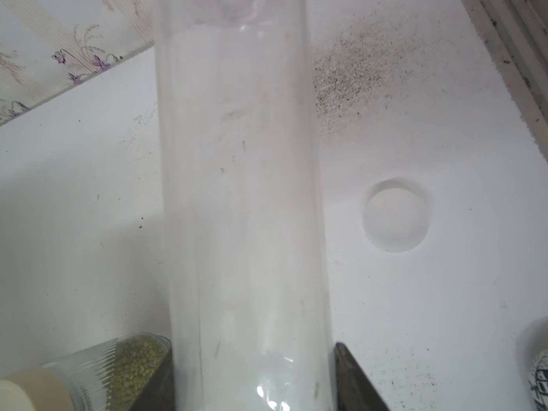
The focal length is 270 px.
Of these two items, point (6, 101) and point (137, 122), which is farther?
point (6, 101)

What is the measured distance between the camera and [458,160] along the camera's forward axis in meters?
0.26

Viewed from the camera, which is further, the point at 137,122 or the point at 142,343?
the point at 137,122

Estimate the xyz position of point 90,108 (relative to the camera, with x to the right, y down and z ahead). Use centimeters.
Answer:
(-28.2, -13.9, 39.6)

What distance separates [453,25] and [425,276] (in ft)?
0.79

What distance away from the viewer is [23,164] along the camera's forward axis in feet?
1.34

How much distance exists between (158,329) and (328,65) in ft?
1.13

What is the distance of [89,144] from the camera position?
1.254 feet

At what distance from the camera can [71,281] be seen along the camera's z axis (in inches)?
13.46

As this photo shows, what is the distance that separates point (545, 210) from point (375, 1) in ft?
0.85

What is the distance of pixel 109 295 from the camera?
0.32 meters

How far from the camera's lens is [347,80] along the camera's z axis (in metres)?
0.30

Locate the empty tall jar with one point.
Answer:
(241, 175)

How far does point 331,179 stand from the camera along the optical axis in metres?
0.28

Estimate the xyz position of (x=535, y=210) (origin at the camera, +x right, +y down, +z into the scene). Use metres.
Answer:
(0.223, 0.004, 0.238)

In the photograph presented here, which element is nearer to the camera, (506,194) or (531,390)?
(531,390)

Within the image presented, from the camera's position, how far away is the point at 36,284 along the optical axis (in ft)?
1.17

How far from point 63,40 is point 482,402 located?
65.3cm
